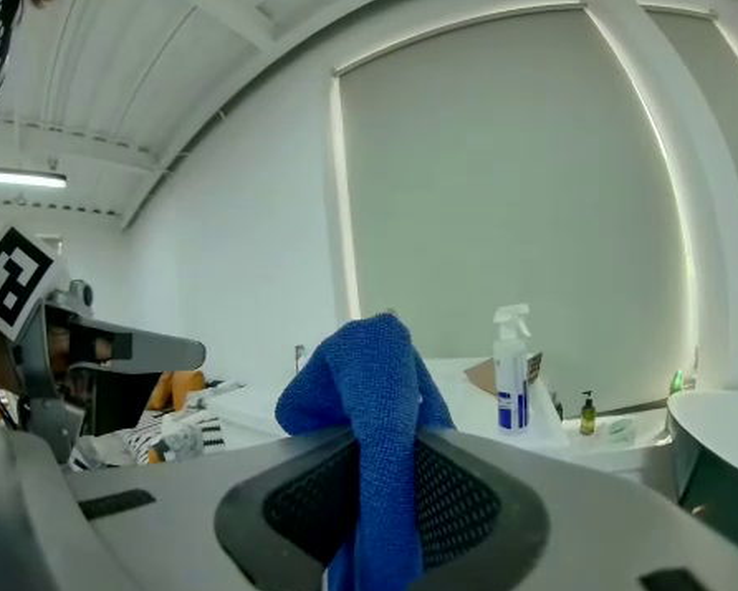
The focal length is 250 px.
I need to know which of pixel (257, 209) and pixel (479, 164) is farther from the camera. -> Pixel (257, 209).
What's the camera depth reading for pixel (343, 131) in m? -> 1.30 m.
the depth at pixel (252, 227) in m? -> 1.42 m.
Need depth of pixel (381, 242) from the camera. Report lengths in m. -> 1.20 m.
Find the distance between pixel (343, 131) and pixel (252, 227). Report lengths in m. -> 0.77 m.
How far does pixel (306, 123) lie from the point of view of this shot in m? -> 1.24 m.
what depth is pixel (311, 217) at
Report lengths in m. -> 1.19 m.
